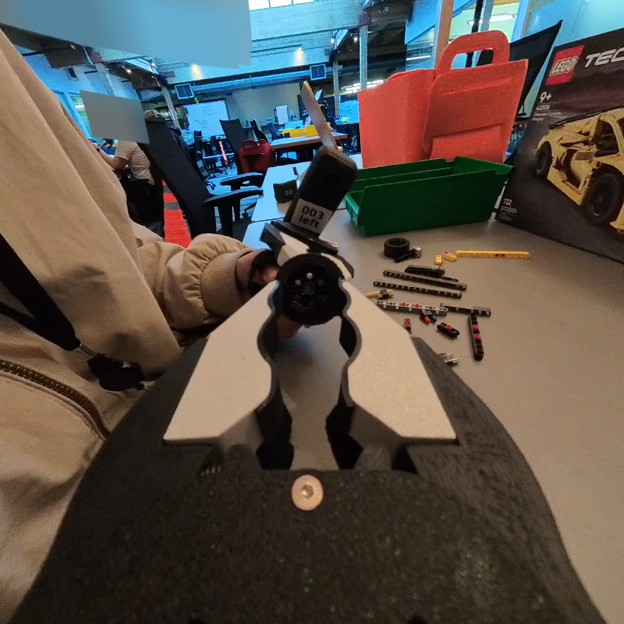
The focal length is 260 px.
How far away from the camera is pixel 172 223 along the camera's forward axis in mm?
2200

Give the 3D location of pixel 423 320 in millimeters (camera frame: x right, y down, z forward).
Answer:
(138, 11, 322)

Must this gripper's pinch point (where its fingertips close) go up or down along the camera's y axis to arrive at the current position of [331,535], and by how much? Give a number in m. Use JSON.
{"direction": "down", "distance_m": 0.053}

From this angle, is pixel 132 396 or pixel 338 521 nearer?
pixel 338 521

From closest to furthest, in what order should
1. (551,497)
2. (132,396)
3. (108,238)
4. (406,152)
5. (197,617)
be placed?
(197,617), (551,497), (108,238), (132,396), (406,152)

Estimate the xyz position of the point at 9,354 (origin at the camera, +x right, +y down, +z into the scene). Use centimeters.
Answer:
(-20.3, 2.8, 17.6)

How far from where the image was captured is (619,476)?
0.17 m

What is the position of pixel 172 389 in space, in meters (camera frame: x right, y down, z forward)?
(-0.040, 0.022, 0.075)

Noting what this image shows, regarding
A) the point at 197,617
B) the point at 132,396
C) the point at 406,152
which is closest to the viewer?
the point at 197,617

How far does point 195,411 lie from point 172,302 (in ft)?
0.99

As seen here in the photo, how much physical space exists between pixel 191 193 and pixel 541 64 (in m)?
1.46

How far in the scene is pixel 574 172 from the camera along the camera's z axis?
1.313 feet

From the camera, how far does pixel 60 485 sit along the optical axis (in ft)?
0.57

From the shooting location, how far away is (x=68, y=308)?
214 millimetres

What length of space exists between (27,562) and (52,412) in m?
0.08

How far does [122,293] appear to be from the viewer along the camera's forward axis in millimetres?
243

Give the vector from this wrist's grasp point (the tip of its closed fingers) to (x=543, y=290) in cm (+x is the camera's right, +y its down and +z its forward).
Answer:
(30.4, -1.4, 19.1)

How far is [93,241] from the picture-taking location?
0.747 feet

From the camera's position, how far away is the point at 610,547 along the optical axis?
147 mm

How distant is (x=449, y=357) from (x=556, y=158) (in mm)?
416

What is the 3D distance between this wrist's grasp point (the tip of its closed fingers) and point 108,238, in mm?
211

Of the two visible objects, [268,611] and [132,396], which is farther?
[132,396]

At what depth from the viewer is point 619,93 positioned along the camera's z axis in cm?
34.0

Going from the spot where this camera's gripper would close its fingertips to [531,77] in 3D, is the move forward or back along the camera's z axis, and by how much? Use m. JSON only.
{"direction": "forward", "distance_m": 0.857}

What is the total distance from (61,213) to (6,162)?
0.135 ft

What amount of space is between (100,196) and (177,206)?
222.5 centimetres
